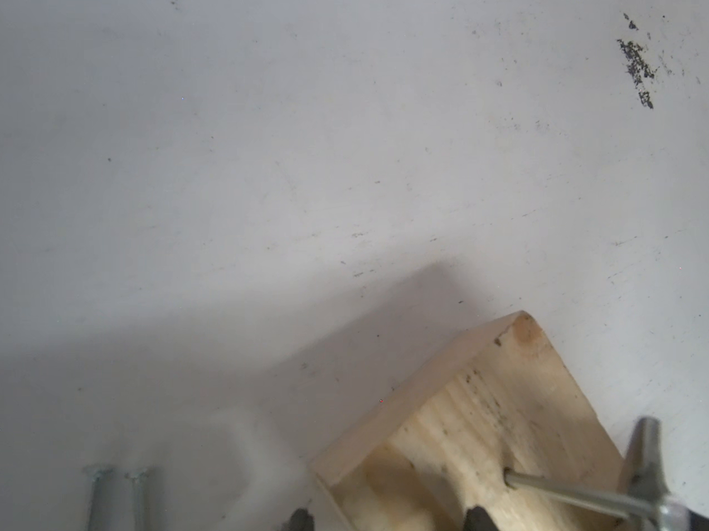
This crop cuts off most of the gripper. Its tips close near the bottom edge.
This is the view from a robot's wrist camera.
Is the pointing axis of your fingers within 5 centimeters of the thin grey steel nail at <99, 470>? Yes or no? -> No
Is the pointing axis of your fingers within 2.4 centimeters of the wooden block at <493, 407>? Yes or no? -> No
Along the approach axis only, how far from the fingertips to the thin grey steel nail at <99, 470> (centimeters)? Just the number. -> 1.2
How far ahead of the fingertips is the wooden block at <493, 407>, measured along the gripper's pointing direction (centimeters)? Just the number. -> 2.1
